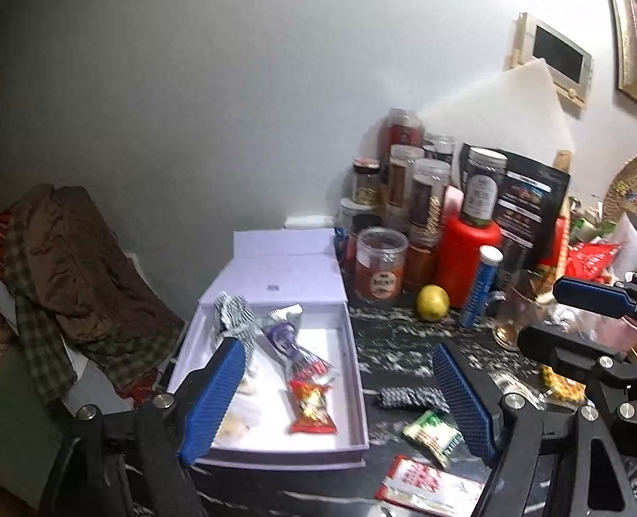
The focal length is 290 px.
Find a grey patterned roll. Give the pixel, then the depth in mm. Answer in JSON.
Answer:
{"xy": [413, 399], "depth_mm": 309}

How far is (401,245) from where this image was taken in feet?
1.520

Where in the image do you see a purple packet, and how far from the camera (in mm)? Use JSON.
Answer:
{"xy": [285, 338], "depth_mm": 368}

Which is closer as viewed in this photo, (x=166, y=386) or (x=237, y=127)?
(x=166, y=386)

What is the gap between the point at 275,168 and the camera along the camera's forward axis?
634mm

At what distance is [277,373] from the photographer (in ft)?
1.223

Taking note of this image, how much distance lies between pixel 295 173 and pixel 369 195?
17.6 centimetres

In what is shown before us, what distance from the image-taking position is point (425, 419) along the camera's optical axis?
0.290m

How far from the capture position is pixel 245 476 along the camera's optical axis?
248 mm

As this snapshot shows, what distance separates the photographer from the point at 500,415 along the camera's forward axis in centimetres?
6.1

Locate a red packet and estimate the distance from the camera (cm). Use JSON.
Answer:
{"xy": [311, 404], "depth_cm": 30.3}

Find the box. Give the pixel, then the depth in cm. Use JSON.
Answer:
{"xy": [357, 398], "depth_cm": 30.0}

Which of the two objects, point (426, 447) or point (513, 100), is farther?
point (513, 100)

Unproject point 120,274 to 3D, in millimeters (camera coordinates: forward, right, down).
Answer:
(749, -618, 46)

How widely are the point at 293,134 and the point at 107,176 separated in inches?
23.58

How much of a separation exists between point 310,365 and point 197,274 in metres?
0.606

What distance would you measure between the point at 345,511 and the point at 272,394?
17.7cm

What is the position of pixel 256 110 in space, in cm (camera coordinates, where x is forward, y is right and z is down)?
(56.6, -13.8, -32.2)

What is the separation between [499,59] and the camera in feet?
1.368

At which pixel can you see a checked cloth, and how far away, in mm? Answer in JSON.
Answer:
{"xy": [233, 317], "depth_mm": 359}

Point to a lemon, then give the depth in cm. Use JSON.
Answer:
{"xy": [433, 302], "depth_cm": 43.0}

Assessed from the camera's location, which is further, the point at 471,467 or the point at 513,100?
the point at 513,100

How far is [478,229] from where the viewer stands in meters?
0.405
